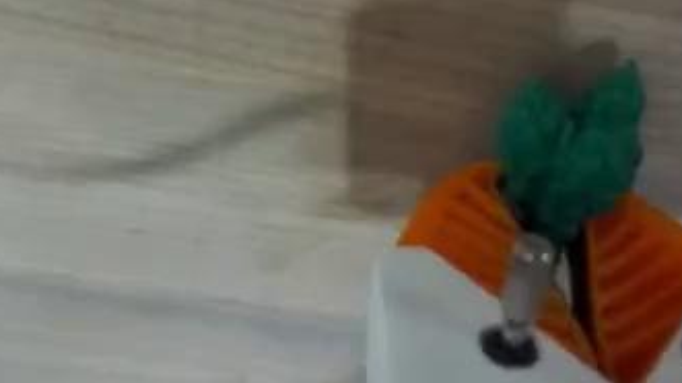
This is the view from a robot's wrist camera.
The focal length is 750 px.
If I'm looking through this camera, how far away is pixel (172, 31)?
178 millimetres

What depth would a depth sensor at the camera report for pixel (602, 3)?
168 millimetres

How do pixel (402, 192) and pixel (666, 62) compare, which is closer to the camera?
pixel (666, 62)

